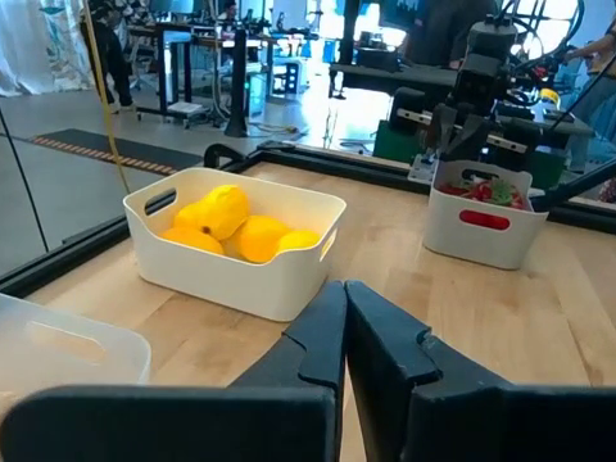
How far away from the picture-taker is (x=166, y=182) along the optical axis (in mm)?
447

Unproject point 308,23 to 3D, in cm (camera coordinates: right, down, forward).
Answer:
(0.6, -220.7, 442.9)

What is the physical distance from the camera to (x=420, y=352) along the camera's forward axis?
0.068 m

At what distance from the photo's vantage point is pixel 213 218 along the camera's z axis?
416 mm

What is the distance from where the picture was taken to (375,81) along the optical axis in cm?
129.3

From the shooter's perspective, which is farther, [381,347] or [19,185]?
[19,185]

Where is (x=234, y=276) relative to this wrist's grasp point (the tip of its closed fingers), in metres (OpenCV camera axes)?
(-0.074, 0.020, 0.257)

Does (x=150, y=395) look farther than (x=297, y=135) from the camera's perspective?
No

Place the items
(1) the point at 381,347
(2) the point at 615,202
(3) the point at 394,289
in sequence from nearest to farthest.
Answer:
(1) the point at 381,347 < (3) the point at 394,289 < (2) the point at 615,202

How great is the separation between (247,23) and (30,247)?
9.326 ft

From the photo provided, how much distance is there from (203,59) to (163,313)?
4716 mm

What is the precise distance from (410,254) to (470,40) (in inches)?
11.91

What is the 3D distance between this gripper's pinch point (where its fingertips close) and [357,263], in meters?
0.382

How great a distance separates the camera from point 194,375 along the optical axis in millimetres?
312

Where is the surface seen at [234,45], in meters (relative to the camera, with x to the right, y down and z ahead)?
(-0.672, -1.686, 3.777)

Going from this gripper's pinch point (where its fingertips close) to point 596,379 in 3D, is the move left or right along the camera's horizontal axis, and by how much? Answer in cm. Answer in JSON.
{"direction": "right", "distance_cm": 23.8}

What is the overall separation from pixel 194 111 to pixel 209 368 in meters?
4.281

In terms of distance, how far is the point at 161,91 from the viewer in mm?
4160

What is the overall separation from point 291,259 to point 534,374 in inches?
9.02

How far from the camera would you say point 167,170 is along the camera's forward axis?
304.8cm

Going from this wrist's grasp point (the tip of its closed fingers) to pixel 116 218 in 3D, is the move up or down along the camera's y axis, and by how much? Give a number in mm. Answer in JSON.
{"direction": "up", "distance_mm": 34}

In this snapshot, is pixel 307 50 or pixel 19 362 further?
pixel 307 50

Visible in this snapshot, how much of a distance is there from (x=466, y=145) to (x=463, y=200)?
0.073m

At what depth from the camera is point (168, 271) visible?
0.392 meters

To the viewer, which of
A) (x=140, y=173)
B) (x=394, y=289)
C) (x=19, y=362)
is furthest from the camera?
(x=140, y=173)

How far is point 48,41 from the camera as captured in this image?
14.626 ft

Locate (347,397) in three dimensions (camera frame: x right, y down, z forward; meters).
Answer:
(0.029, 0.124, 0.309)
